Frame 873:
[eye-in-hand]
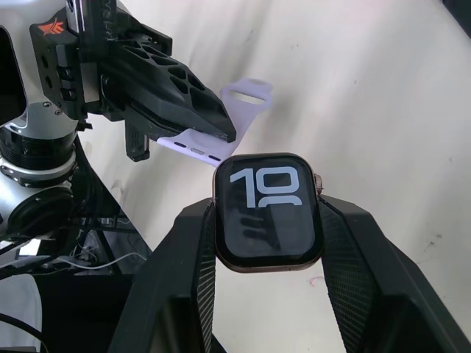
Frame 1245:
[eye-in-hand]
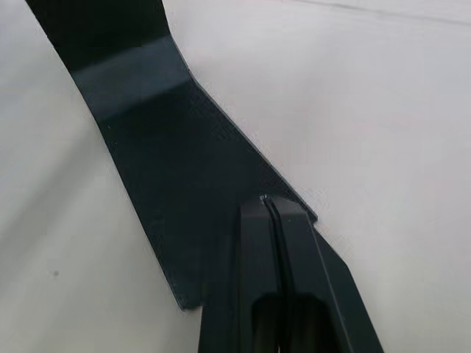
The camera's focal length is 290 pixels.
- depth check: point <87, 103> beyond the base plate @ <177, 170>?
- yes
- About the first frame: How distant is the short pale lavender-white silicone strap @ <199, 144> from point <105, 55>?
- around 2.1 inches
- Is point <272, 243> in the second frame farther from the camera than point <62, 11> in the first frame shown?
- no
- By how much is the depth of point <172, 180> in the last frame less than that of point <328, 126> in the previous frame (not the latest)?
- 2.9 inches
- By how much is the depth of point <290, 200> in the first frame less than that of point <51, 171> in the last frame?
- 1.3 inches
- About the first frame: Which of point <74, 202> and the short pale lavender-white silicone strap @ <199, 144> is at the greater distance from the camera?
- point <74, 202>
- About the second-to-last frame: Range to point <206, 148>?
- around 4.9 inches
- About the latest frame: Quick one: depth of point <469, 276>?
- around 3.7 inches
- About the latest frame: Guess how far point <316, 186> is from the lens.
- around 4.5 inches
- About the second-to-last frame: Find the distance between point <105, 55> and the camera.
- around 4.8 inches
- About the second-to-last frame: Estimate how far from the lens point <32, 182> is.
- around 10.2 inches
